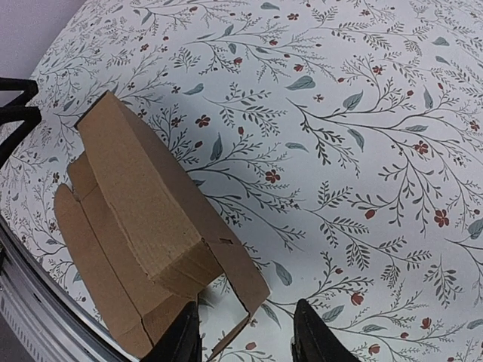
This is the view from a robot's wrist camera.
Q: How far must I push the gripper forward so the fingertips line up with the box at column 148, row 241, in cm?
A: 6.6
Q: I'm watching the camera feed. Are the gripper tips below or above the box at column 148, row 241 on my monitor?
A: below
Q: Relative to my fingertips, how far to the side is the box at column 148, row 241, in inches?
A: left 2.5
